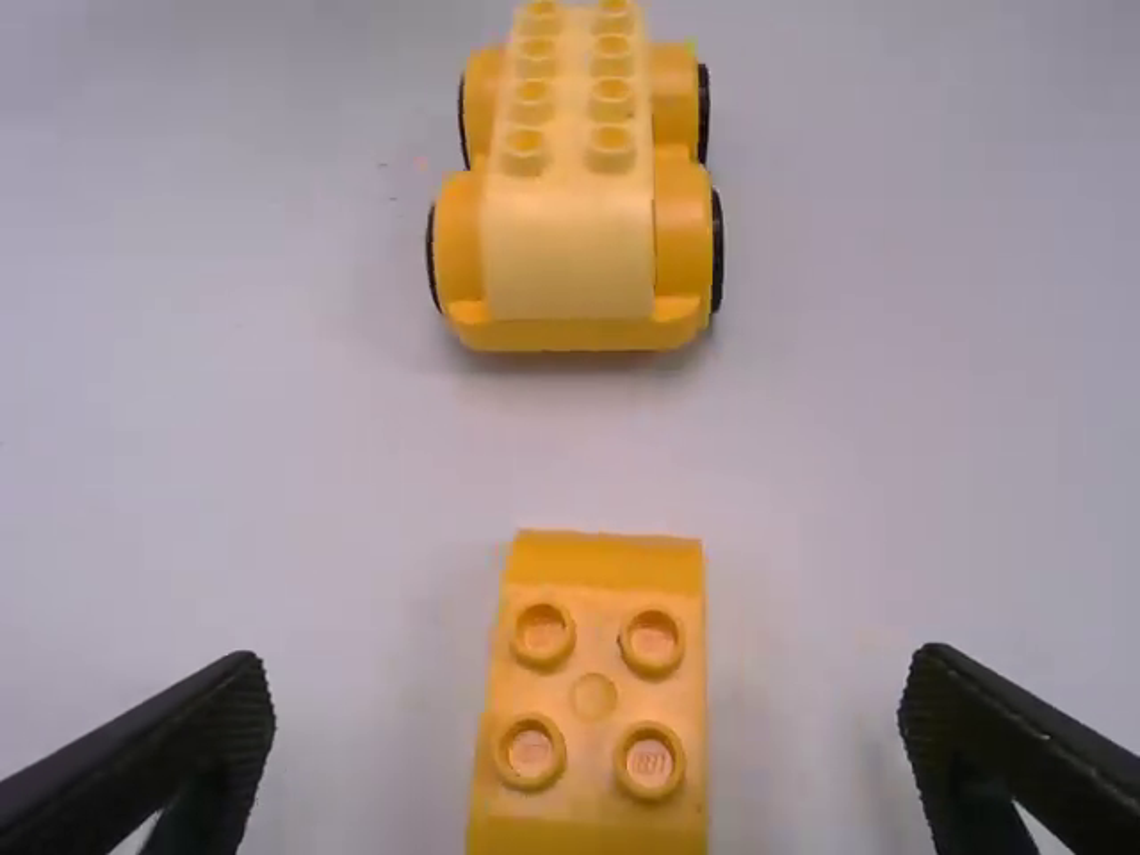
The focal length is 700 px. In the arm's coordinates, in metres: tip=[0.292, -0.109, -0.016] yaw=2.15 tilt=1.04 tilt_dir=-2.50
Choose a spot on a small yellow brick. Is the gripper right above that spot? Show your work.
Small yellow brick: at (592, 697)
Going straight down, the gripper lands at: (592, 692)
Error right in the image ~ -0.001 m
Error up in the image ~ -0.001 m
Image right, in the arm's axes = (cos(yaw), sin(yaw)) = (cos(2.15), sin(2.15)) = (-0.547, 0.837)
Image up, in the arm's axes = (-sin(yaw), cos(yaw)) = (-0.837, -0.547)
Move = error right * image right + error up * image up = -0.001 * (-0.547, 0.837) + (-0.001) * (-0.837, -0.547) = (0.001, 0.000) m
Goal = tip + move = (0.292, -0.109) + (0.001, 0.000) = (0.293, -0.109) m
Distance to move = sqrt(0.001**2 + 0.000**2) = 0.001 m
Lined up (within 0.02 m)? 0.001 < 0.02, so yes
